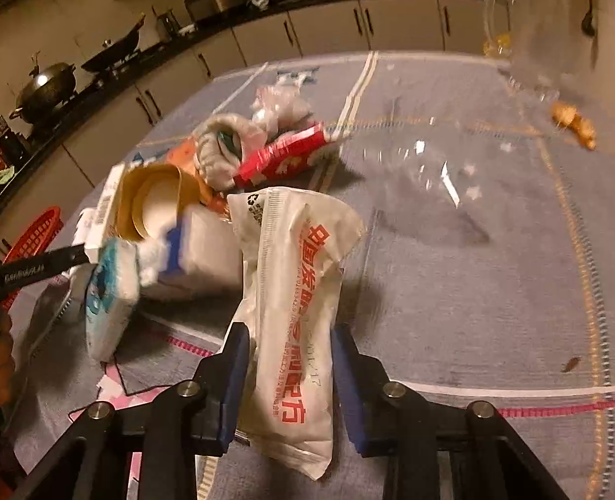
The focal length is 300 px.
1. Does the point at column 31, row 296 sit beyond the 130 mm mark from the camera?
yes
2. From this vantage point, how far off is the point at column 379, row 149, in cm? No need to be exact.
25 cm
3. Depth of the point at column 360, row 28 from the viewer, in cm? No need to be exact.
114 cm
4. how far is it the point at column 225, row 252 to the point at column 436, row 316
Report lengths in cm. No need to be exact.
12 cm
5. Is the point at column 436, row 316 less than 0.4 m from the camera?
yes
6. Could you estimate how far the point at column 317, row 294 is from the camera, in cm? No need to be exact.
12 cm
